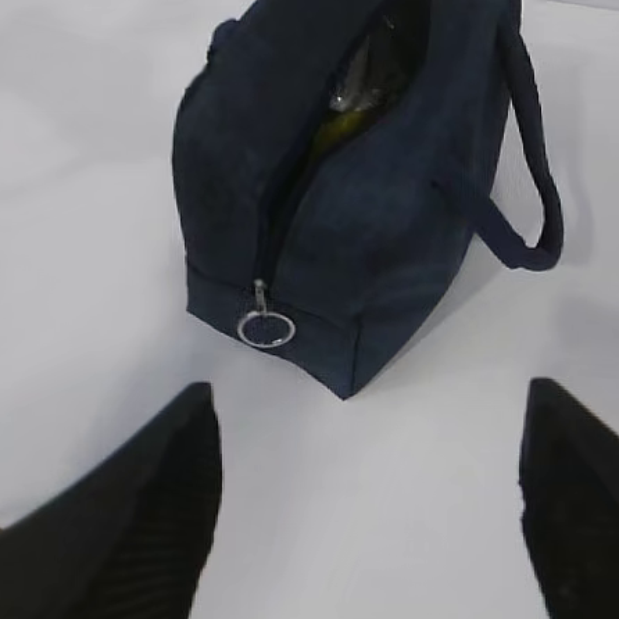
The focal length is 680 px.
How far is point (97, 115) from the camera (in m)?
0.623
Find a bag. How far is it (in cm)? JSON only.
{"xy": [339, 125], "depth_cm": 31.7}
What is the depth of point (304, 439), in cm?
41.6
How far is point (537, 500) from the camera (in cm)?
11.0
